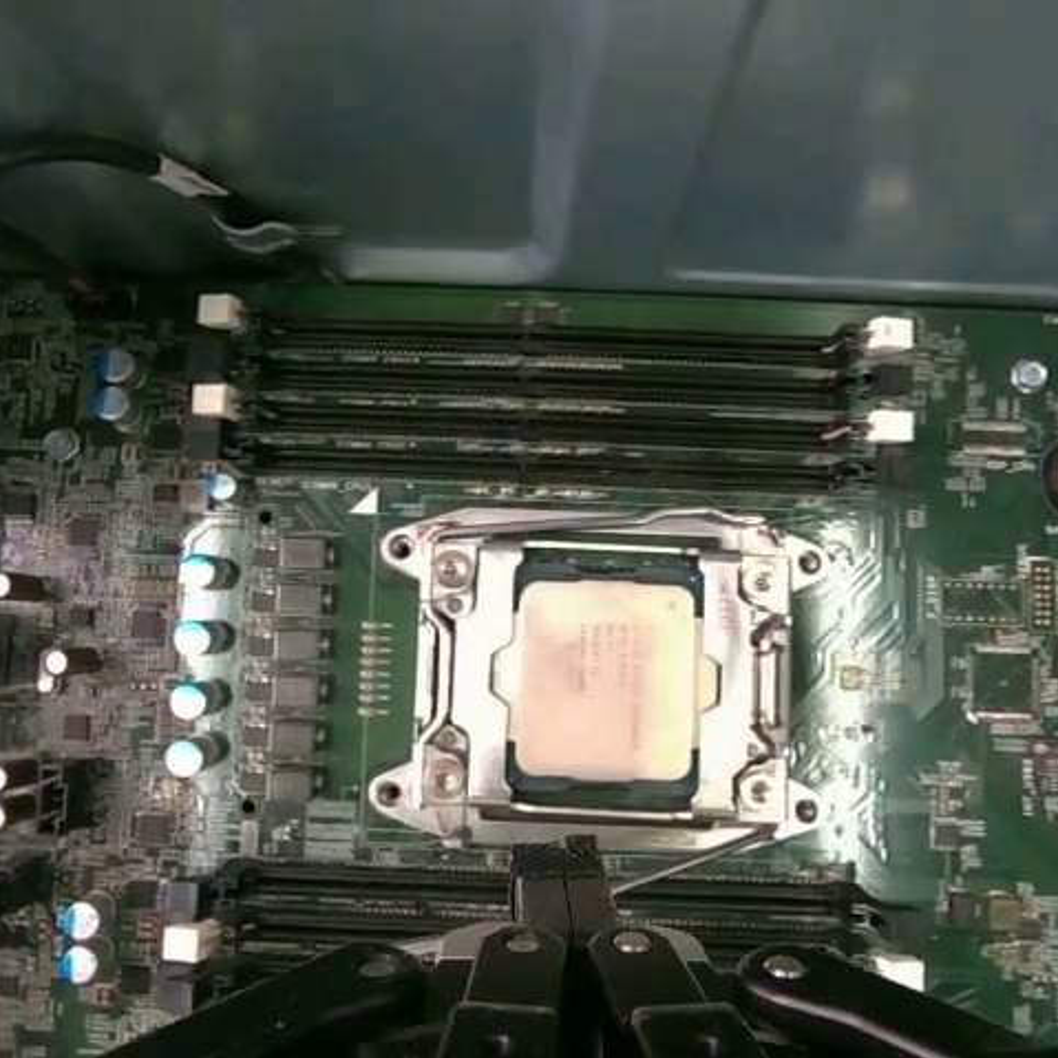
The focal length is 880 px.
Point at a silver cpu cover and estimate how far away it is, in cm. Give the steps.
Position in the image: (635, 683)
Endpoints: (419, 668), (787, 684)
Span in the image = sqrt((787 - 419)^2 + (684 - 668)^2) = 368 px
Actual span: about 8.2 cm
Depth = focal length * actual span / span in the image = 880 * 8.2 / 368 = 19.6 cm
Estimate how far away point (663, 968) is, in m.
0.105
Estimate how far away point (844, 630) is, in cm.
20.1
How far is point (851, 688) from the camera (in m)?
0.200
